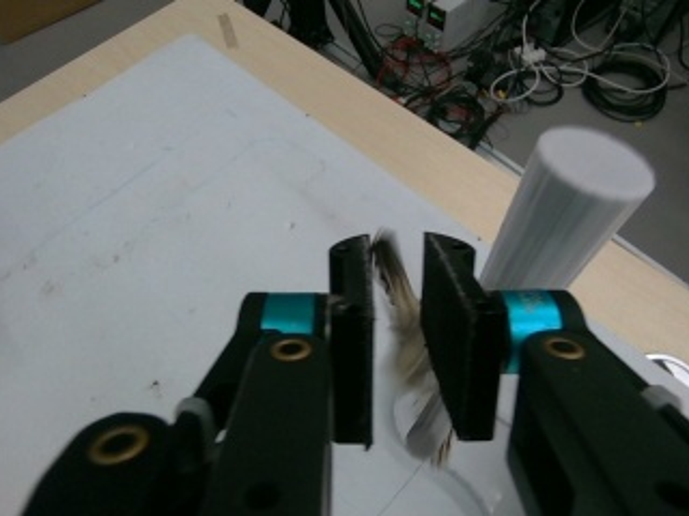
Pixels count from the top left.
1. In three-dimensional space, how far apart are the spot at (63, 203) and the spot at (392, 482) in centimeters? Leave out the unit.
36.1
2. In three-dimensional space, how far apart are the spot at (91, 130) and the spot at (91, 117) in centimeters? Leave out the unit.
1.9
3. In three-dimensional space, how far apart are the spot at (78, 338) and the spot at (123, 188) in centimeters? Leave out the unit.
14.0
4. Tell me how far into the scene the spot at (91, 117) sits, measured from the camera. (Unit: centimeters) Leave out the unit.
46.7
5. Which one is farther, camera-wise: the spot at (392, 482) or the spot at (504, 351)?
spot at (392, 482)
